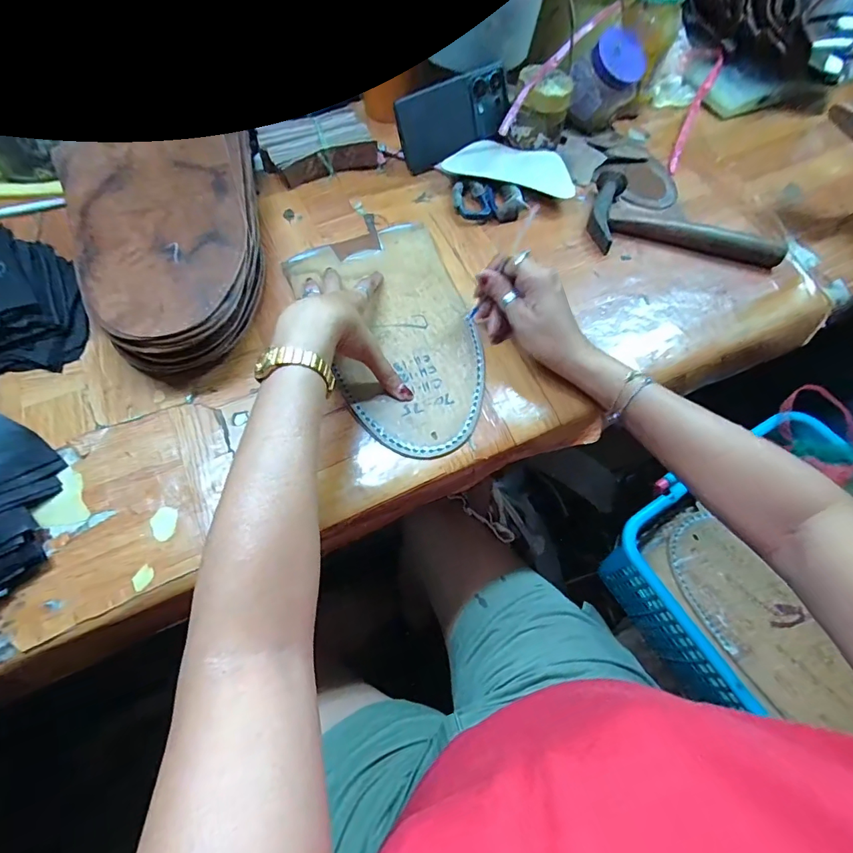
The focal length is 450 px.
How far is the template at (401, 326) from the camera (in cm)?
46.3
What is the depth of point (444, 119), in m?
0.565
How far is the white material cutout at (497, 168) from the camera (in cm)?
56.0
